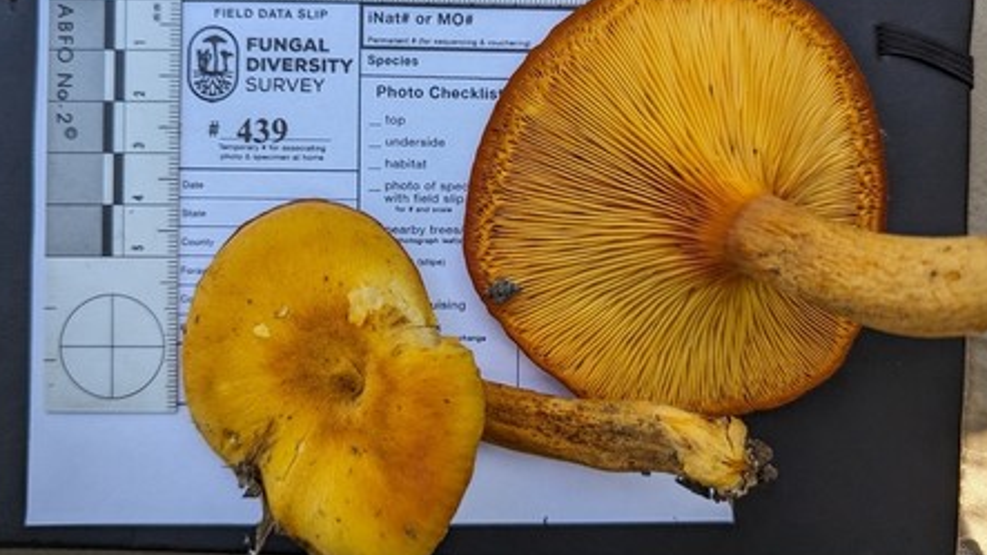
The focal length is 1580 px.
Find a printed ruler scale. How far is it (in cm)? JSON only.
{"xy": [219, 34], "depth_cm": 31.9}
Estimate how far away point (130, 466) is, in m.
0.32
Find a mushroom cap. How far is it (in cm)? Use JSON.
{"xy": [669, 190], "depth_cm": 29.4}
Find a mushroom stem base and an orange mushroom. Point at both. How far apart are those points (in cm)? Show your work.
Mushroom stem base: pixel (905, 270), depth ≈ 27.2 cm
Orange mushroom: pixel (384, 397), depth ≈ 26.0 cm
Offset across the image ≈ 9.1 cm
Depth offset = 27.2 - 26.0 = 1.2 cm
Straight-line distance = √(offset across the image² + depth offset²) = √(9.1² + 1.2²) = 9.2 cm
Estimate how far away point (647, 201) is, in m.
0.29
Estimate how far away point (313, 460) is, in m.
0.26
